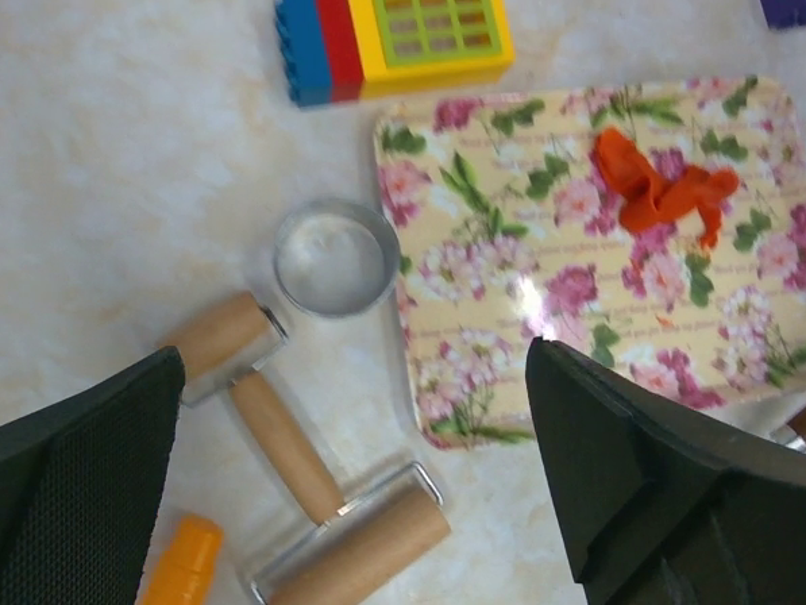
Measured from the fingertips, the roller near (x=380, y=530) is 0.208 metres away.
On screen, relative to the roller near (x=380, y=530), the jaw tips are higher.
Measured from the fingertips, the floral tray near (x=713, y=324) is 0.328 metres away.
